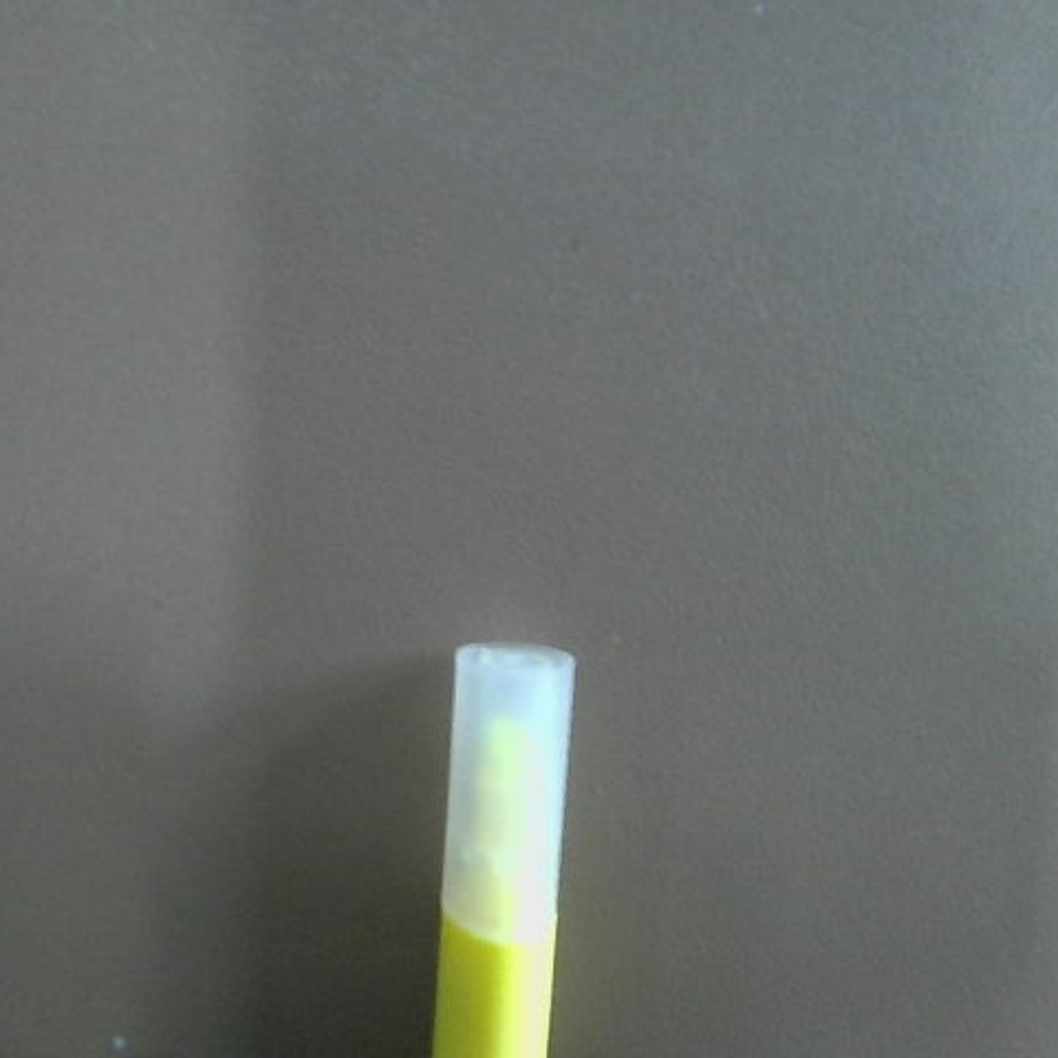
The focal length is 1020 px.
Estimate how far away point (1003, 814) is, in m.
0.15
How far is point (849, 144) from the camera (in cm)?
13.5
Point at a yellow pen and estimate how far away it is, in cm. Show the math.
Pixel: (510, 726)
Edge pixels: (446, 848), (558, 855)
Apparent span = √((558 − 446)² + (855 − 848)²) = 112 px
Real span ≈ 1.5 cm
Depth = focal length × real span / apparent span = 1020 × 1.5 / 112 = 13.7 cm
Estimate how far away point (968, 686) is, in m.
0.14
